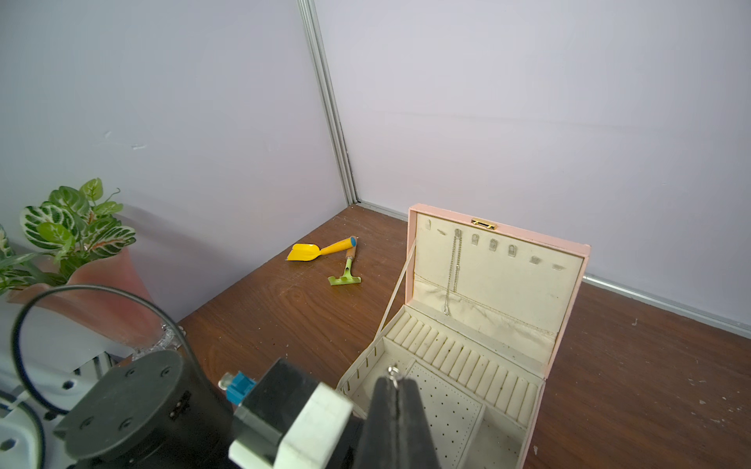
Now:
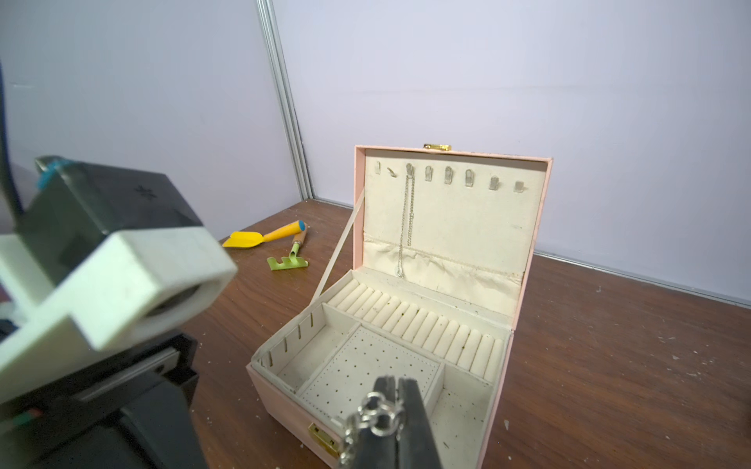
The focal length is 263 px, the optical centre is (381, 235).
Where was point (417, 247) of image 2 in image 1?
[462, 293]
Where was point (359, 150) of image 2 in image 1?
[413, 212]
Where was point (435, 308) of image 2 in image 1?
[477, 349]
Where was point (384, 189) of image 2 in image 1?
[433, 243]
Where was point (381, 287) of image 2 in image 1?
[430, 322]
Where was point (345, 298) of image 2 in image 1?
[400, 331]
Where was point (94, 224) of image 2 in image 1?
moved
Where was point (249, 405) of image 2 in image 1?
hidden
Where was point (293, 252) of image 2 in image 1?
[348, 268]
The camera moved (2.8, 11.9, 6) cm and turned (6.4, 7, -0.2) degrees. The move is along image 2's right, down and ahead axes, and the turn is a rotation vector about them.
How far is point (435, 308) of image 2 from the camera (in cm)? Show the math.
Same point in image 1: (477, 349)
Lens distortion: small, but non-square pixels can throw off triangulation
Depth by eye ~ 34.2 cm
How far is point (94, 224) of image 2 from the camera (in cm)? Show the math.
Same point in image 1: it moved, so can't triangulate
Depth by eye ~ 7.1 cm
